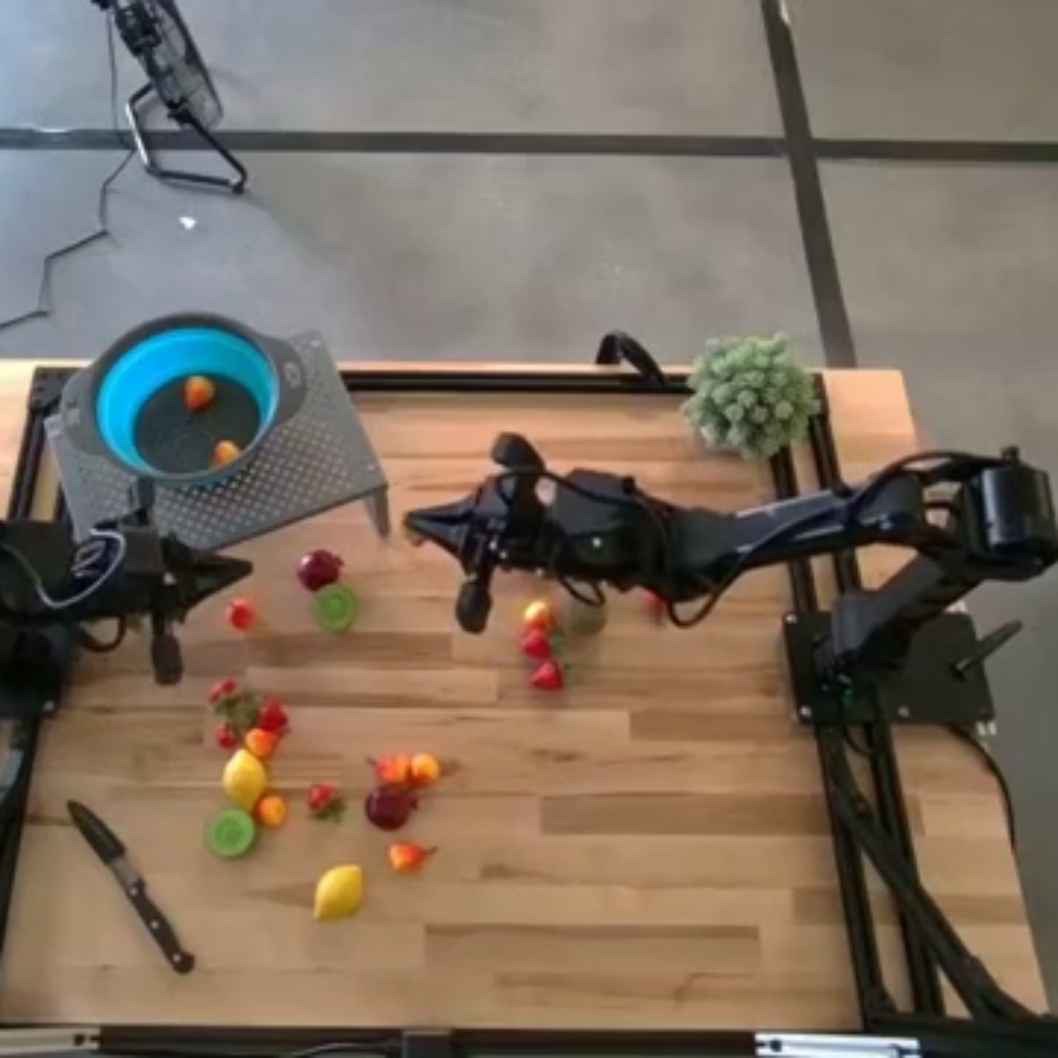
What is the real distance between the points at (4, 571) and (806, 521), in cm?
61.6
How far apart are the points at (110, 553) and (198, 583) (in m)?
0.084
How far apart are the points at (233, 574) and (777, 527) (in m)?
0.462
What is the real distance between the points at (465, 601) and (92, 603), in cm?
31.4
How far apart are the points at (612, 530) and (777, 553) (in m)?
0.139
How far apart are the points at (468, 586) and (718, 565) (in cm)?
21.0
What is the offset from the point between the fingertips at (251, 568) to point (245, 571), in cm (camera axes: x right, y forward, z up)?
-0.4, -1.0, -0.2
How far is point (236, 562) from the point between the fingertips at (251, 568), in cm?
1.6
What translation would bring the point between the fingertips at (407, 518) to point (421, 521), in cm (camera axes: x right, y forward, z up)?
1.4, -1.4, -0.3
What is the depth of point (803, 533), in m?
0.731
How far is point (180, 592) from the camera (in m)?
0.799
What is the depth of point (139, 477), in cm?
82.5
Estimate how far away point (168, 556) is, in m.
0.822
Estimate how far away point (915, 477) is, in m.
0.693
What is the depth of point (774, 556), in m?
0.764
